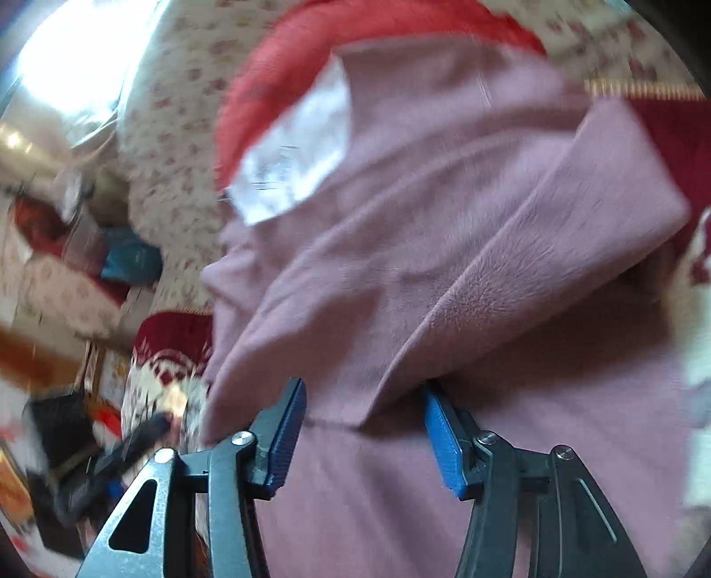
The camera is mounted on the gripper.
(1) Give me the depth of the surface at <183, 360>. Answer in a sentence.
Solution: From where the picture was taken, the surface at <183, 360> is about 18.1 inches away.
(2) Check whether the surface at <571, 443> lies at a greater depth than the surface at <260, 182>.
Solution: nope
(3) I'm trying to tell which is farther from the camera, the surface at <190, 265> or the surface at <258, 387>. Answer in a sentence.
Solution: Between the surface at <190, 265> and the surface at <258, 387>, the object deeper in the scene is the surface at <190, 265>.
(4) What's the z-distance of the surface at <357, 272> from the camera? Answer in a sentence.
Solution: The photo places the surface at <357, 272> at a depth of 5.4 inches.
